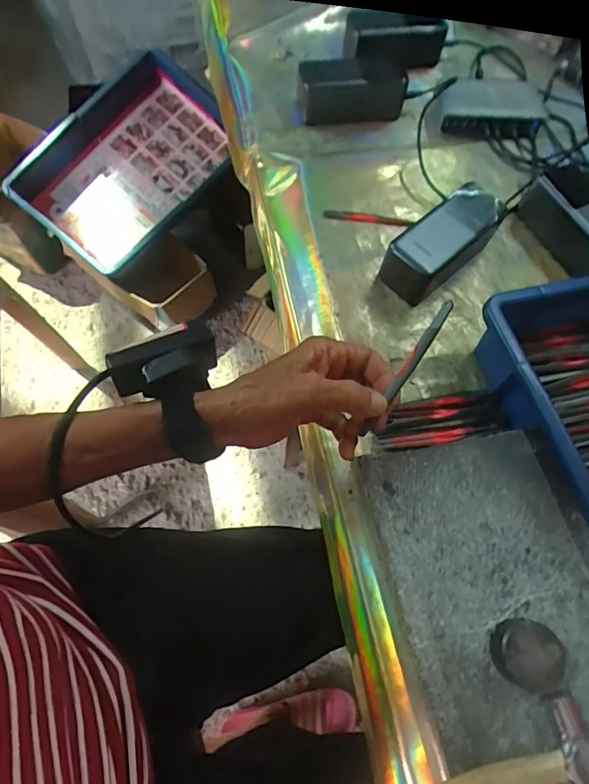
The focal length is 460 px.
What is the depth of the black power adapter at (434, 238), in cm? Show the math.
Endpoints: (389, 288), (495, 196)
Physical size ≈ 14.0 cm
Apparent size = sqrt((495 - 389)^2 + (288 - 196)^2) = 140 px
Distance = focal length * physical size / apparent size = 460 * 14.0 / 140 = 46.0 cm
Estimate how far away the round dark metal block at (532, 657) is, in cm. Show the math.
Endpoints: (530, 619), (530, 693)
Physical size ≈ 4.6 cm
Apparent size = 693 - 619 = 74 px
Distance = focal length * physical size / apparent size = 460 * 4.6 / 74 = 28.6 cm
